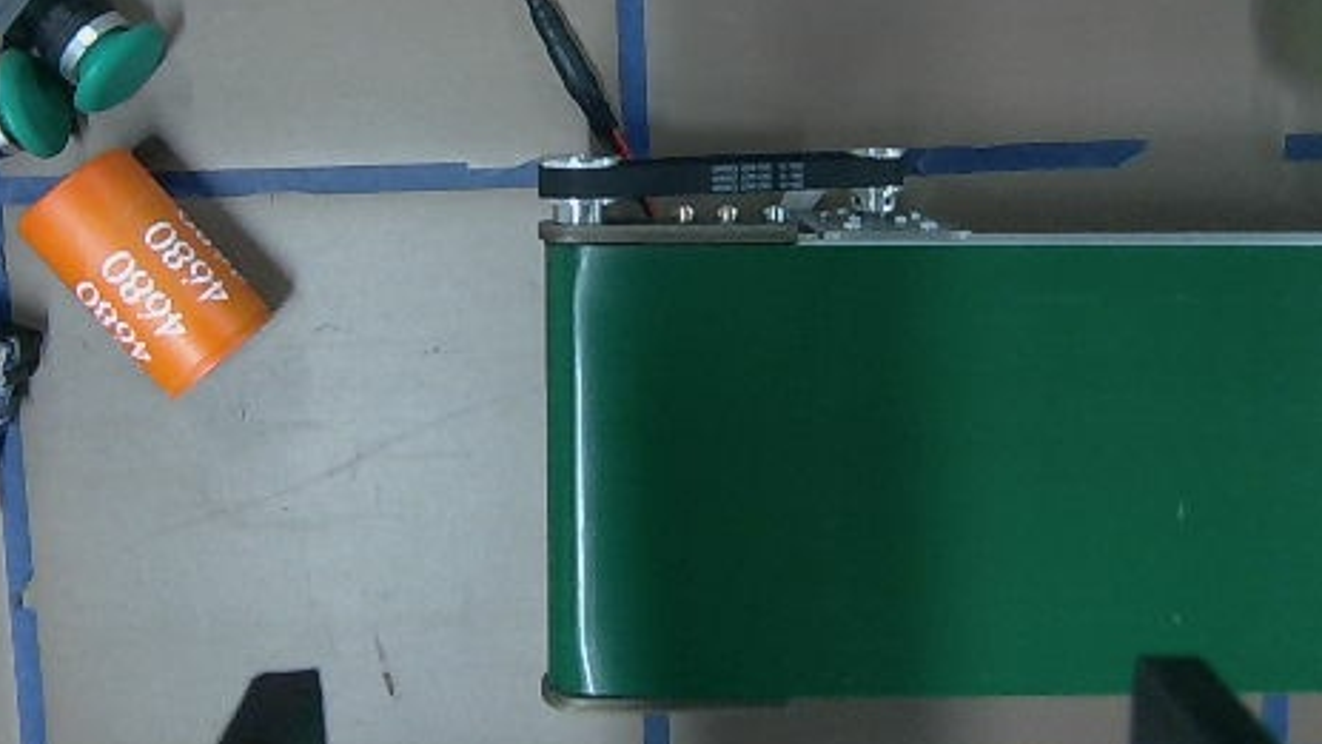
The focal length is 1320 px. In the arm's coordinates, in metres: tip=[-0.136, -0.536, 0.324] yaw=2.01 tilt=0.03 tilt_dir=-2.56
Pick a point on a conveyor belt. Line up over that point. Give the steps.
Conveyor belt: at (1032, 457)
Going straight down, the gripper lands at: (657, 337)
Offset right in the picture ≈ 0.120 m
Offset up in the picture ≈ -0.040 m
Picture right, in the arm's axes = (cos(yaw), sin(yaw)) = (cos(2.01), sin(2.01)) = (-0.425, 0.905)
Picture up, in the arm's axes = (-sin(yaw), cos(yaw)) = (-0.905, -0.425)
Move = offset right × picture right + offset up × picture up = 0.120 × (-0.425, 0.905) + (-0.040) × (-0.905, -0.425) = (-0.015, 0.126) m
Goal = tip + move = (-0.136, -0.536) + (-0.015, 0.126) = (-0.151, -0.410) m
Distance to move = √((-0.015)² + 0.126²) = 0.127 m
Lined up already (within 0.02 m)? 0.127 ≥ 0.02, so no
